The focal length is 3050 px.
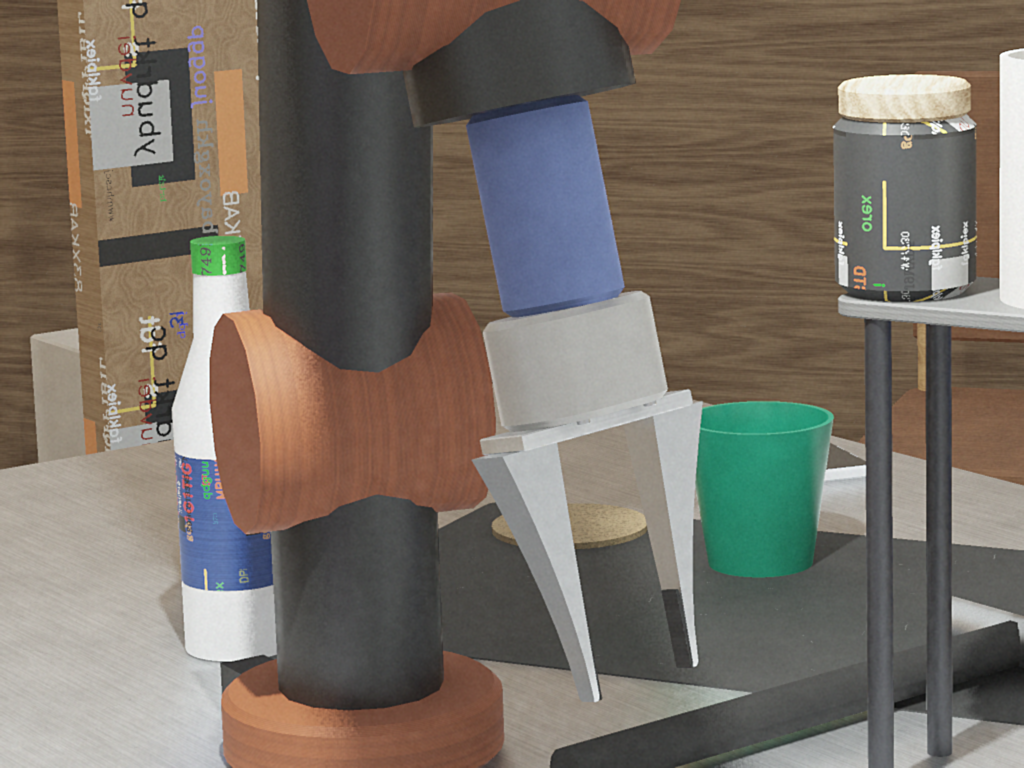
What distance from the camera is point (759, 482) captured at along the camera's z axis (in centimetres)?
180.0

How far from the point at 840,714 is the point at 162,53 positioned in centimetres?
189.2

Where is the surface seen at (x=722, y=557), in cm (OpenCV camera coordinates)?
(12.6, 10.4, 182.8)

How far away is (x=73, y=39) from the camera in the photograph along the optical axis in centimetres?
324.9

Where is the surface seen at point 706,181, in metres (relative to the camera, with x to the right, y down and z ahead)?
(0.311, -0.324, 4.881)

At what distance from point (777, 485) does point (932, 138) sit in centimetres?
45.9

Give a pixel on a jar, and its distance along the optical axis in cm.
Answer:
(905,188), 138.0 cm

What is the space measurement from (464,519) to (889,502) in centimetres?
59.6

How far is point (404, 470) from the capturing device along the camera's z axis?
146.2 cm

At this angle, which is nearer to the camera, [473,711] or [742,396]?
[473,711]

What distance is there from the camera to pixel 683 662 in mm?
1147

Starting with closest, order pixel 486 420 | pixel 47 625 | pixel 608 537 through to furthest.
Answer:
1. pixel 486 420
2. pixel 47 625
3. pixel 608 537

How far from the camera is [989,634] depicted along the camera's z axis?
1611 millimetres

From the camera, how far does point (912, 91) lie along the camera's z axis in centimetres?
137.4

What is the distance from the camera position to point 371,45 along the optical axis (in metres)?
1.07

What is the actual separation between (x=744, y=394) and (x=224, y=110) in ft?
5.82

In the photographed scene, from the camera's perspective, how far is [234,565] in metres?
1.68

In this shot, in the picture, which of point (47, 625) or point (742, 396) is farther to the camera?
point (742, 396)
